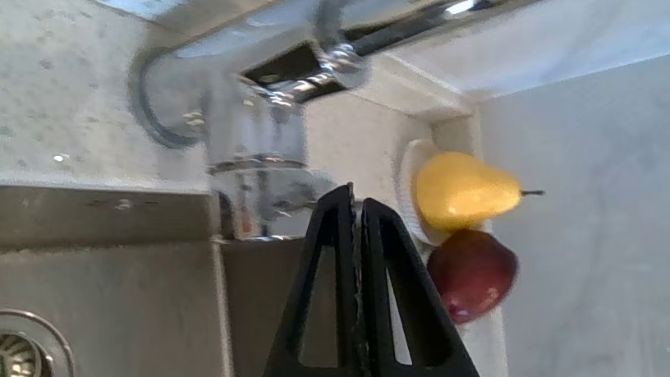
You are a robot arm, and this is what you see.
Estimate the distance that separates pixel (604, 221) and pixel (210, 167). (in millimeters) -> 408 mm
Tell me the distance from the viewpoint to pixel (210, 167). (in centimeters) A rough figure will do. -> 25 cm
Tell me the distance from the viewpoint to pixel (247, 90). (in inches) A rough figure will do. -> 10 in
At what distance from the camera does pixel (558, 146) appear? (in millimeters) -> 542 mm
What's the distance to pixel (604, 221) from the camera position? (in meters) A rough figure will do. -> 0.51 m
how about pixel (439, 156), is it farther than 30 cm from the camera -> yes
